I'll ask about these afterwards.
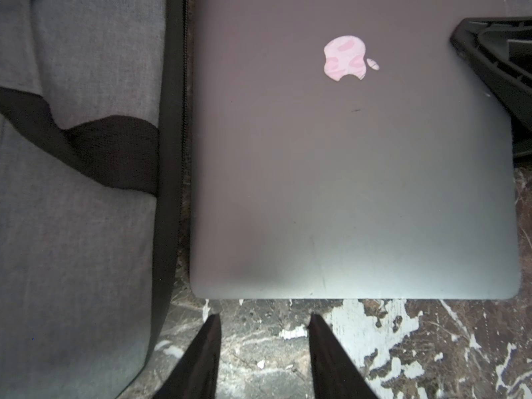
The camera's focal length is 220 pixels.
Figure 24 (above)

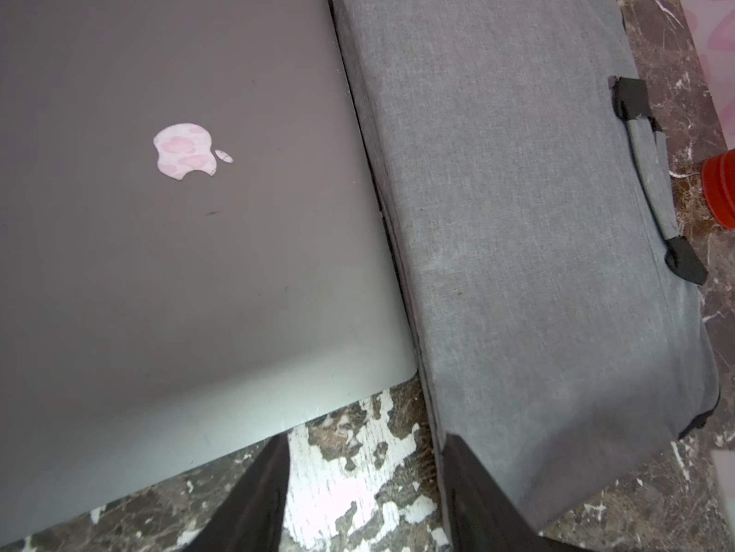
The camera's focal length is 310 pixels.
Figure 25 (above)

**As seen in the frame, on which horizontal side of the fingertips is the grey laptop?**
left

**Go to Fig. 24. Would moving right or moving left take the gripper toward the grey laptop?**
right

